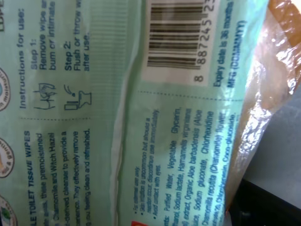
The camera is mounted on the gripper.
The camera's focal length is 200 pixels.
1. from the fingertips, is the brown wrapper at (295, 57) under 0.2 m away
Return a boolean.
True
